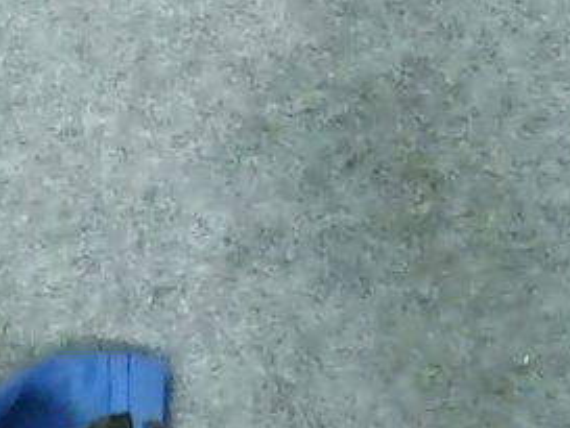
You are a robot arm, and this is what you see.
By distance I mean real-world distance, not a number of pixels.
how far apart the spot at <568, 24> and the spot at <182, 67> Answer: 14 cm.
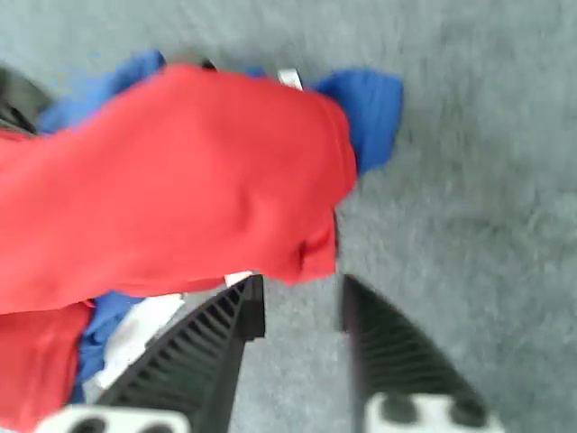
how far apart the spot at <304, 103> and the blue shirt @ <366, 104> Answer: 7 cm.
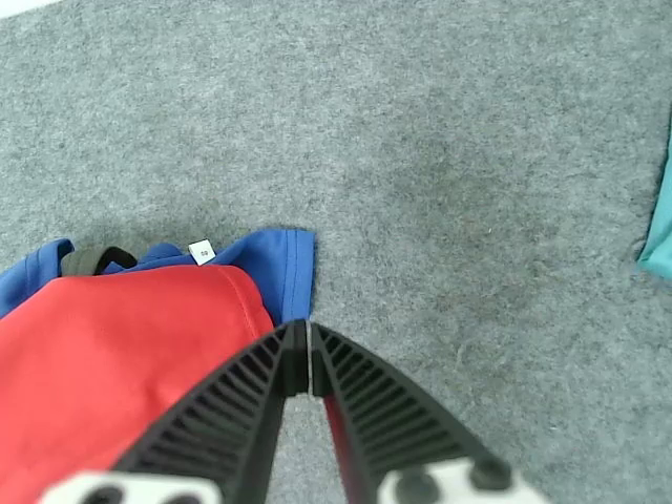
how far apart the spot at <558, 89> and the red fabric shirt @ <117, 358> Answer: 33 cm.
